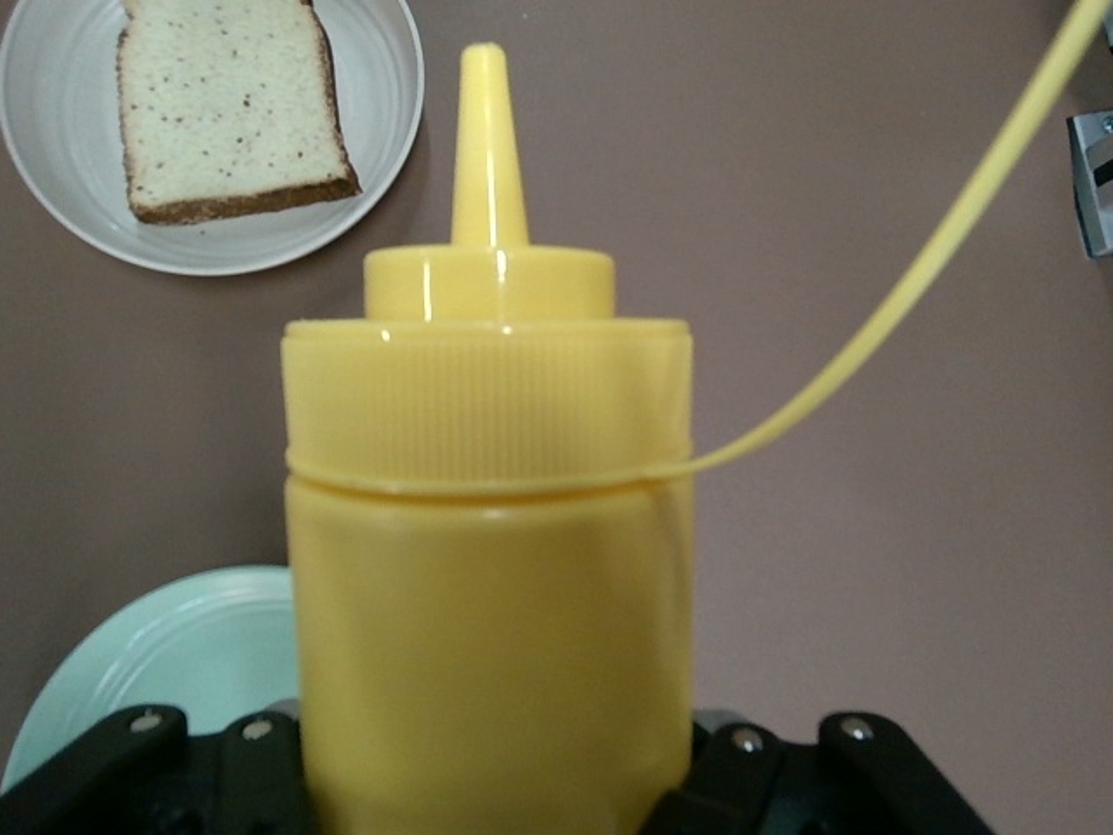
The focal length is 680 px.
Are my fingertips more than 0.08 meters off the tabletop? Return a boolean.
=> True.
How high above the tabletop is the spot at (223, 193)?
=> Roughly 0.017 meters.
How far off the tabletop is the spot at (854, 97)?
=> Roughly 0.000 meters.
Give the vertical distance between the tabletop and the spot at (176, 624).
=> Roughly 0.018 meters.
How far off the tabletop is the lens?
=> Roughly 0.334 meters.
